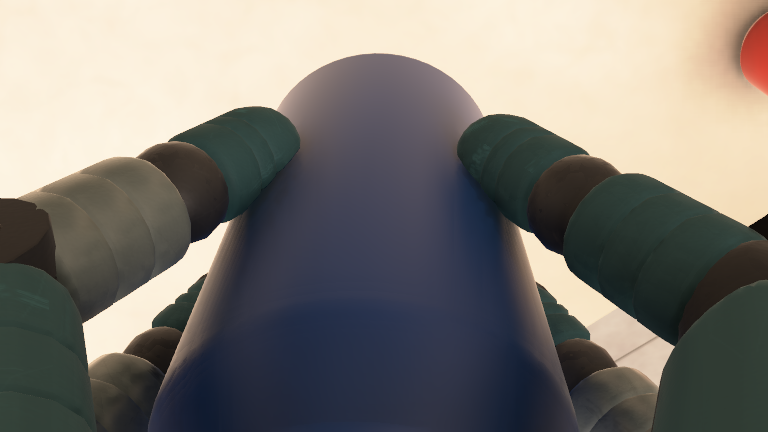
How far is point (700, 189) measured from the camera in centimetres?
47.6

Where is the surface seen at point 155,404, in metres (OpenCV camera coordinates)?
(-0.028, 0.023, 0.080)

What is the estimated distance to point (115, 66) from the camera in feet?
1.407

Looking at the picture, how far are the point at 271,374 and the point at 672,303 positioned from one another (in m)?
0.049

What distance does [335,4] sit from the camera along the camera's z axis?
40.8cm

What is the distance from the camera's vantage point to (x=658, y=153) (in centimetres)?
46.1

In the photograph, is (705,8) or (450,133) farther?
(705,8)

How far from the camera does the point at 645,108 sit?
444 millimetres

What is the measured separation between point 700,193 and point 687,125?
5.9cm

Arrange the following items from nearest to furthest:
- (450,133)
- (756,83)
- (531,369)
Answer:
(531,369)
(450,133)
(756,83)

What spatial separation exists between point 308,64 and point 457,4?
104 millimetres

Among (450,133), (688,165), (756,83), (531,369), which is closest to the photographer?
(531,369)

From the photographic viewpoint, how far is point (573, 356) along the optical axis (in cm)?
11.5

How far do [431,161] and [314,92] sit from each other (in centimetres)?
4.2

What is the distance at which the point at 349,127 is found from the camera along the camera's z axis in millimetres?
114

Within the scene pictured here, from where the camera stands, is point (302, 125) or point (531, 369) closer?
point (531, 369)

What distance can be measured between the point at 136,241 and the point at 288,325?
0.088ft

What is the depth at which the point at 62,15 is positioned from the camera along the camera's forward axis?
0.412 meters

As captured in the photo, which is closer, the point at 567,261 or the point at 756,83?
the point at 567,261

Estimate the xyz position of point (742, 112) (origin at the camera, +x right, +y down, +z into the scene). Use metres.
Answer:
(0.247, -0.071, 0.445)

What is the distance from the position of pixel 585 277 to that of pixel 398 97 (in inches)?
2.12

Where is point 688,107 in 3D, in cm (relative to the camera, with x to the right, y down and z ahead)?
(20.9, -7.4, 44.3)

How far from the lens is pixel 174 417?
74 millimetres
